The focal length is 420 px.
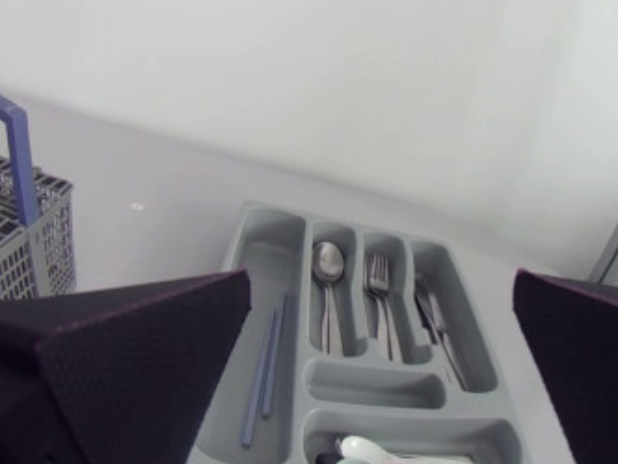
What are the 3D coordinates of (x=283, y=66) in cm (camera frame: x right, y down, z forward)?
(-5.2, -29.6, 72.6)

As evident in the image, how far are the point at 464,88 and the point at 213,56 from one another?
47.4cm

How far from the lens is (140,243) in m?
0.508

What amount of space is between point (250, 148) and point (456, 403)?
2.026 feet

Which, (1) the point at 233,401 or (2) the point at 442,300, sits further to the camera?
(2) the point at 442,300

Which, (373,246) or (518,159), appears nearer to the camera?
(373,246)

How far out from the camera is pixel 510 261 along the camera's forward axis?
683 millimetres

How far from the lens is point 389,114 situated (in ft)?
2.453

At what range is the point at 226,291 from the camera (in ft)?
0.304

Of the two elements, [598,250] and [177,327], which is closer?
[177,327]

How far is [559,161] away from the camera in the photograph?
751 millimetres

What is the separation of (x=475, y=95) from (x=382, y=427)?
2.033ft

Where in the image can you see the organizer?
(376,390)

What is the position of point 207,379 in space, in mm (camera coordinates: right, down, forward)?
(-22, 32, 86)

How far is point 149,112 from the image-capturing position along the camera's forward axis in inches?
31.36

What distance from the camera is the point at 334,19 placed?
26.54 inches

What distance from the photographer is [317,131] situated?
2.555 ft

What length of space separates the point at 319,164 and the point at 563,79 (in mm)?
511
